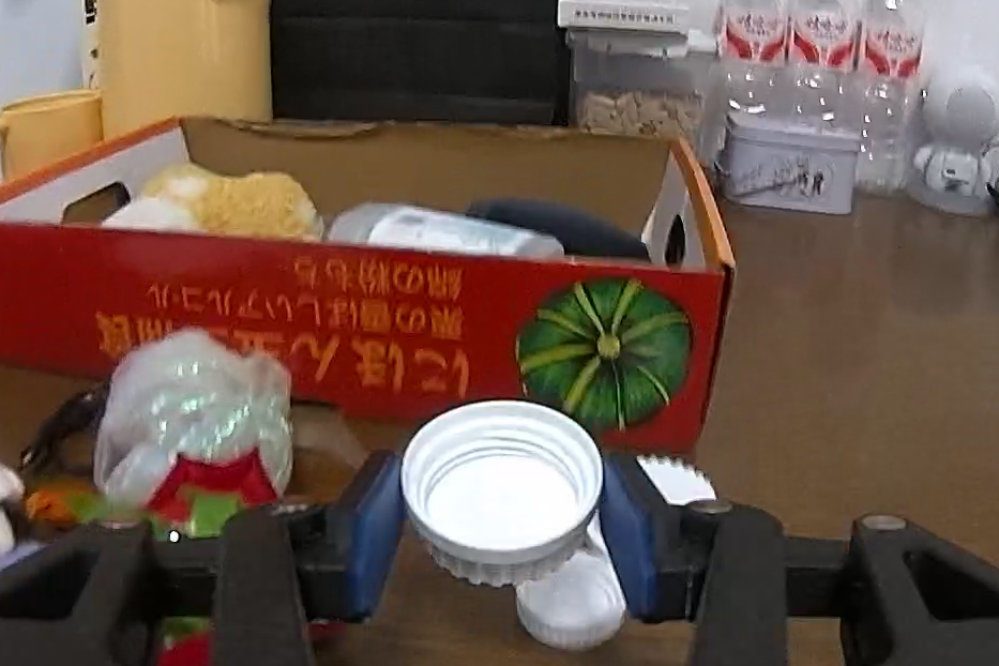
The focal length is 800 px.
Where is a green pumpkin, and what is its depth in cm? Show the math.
Location: (604, 352)
Opposite edges: (537, 310), (674, 392)
Span in the image = sqrt((674 - 537)^2 + (392 - 310)^2) = 160 px
Physical span: about 5.5 cm
Depth = focal length * physical span / span in the image = 800 * 5.5 / 160 = 27.5 cm
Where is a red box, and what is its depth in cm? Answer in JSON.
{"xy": [378, 333], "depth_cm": 27.3}
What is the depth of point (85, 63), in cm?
62.4
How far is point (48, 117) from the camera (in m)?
0.536
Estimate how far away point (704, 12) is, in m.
0.684
